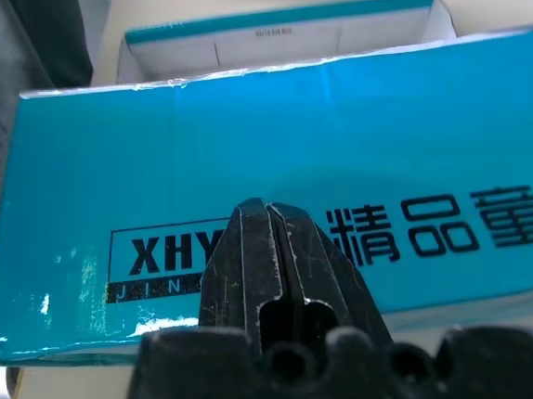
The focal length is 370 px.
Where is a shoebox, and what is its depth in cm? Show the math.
Pixel: (293, 32)
Opposite edges: (119, 58), (449, 14)
Size in pixels = √((449 − 119)² + (58 − 14)²) = 333 px
Physical size ≈ 22.6 cm
Distance = focal length × physical size / size in pixels = 370 × 22.6 / 333 = 25.1 cm
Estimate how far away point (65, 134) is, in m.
0.133
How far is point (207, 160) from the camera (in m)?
0.127
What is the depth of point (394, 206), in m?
0.113
